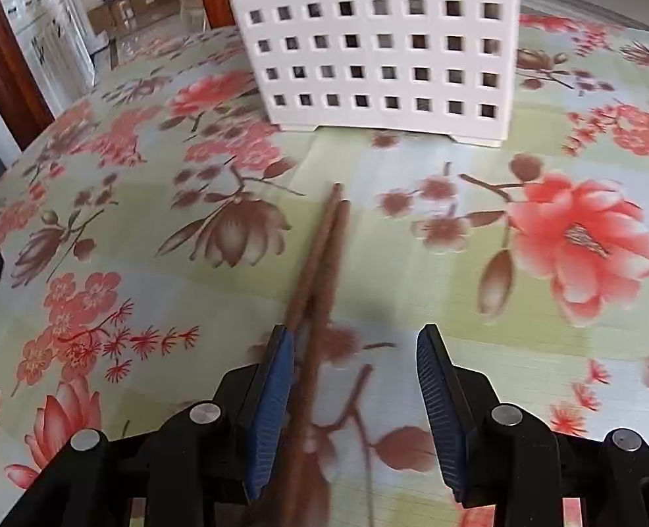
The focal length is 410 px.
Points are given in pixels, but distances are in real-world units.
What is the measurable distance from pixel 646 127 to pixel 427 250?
0.601 ft

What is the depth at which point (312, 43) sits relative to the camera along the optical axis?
0.19m

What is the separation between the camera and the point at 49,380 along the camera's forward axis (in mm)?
161

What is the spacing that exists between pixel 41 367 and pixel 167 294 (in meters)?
0.08

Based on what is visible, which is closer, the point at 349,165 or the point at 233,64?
the point at 349,165

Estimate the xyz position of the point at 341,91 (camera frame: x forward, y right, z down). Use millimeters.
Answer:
(206, 9, -93)

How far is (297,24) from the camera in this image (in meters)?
0.18

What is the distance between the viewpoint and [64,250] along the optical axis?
8.67 inches

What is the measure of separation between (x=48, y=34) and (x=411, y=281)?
2.42m

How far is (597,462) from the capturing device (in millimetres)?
64

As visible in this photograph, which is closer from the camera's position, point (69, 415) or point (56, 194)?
point (69, 415)

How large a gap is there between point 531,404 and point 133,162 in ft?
0.92

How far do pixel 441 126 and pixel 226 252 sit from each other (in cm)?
12.8

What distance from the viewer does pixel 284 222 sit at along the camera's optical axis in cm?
19.3

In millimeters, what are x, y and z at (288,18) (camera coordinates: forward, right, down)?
(181, -20, -124)

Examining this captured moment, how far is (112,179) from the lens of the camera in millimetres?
259

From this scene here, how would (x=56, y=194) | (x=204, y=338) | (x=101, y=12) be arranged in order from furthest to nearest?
(x=101, y=12)
(x=56, y=194)
(x=204, y=338)

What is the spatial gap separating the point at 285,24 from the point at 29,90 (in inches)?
53.10

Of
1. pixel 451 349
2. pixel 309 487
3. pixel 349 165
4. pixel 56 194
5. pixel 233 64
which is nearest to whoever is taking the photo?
pixel 309 487

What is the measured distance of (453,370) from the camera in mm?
95

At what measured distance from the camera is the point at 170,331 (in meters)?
0.17

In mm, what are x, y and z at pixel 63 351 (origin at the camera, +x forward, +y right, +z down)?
(170, -131, 46)

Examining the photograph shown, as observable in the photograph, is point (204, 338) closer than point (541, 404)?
No
